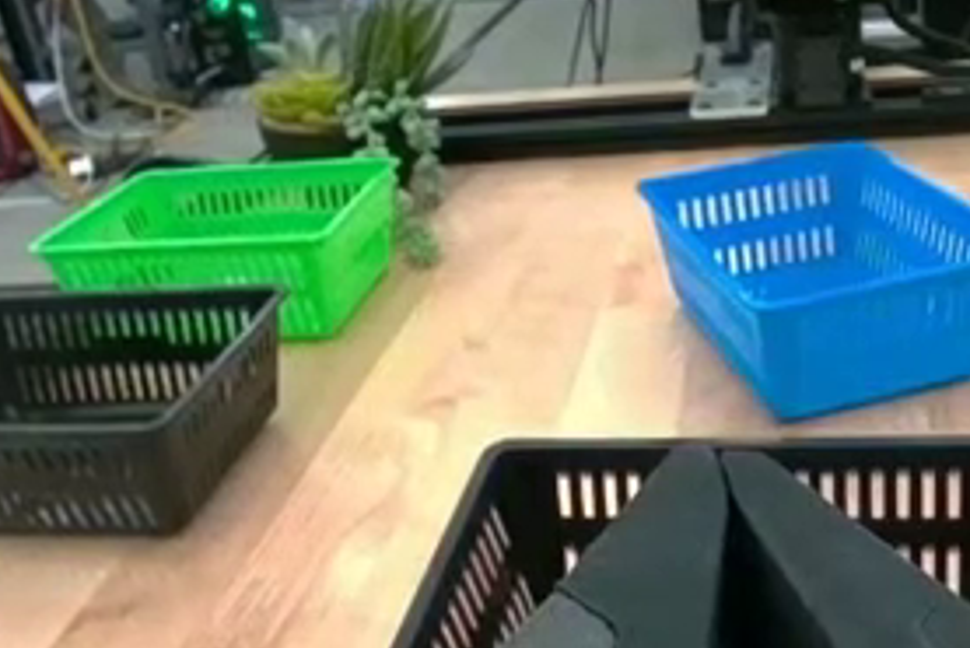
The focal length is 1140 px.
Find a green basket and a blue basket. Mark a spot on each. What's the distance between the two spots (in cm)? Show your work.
Green basket: at (281, 201), depth ≈ 60.6 cm
Blue basket: at (859, 309), depth ≈ 40.6 cm
Offset in the image plane ≈ 27.3 cm
Depth offset = 60.6 - 40.6 = 20.0 cm
Total distance = √(offset in the image plane² + depth offset²) = √(27.3² + 20.0²) = 33.8 cm
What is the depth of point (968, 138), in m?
0.702
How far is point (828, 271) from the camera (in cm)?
54.0
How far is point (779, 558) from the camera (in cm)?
8.2
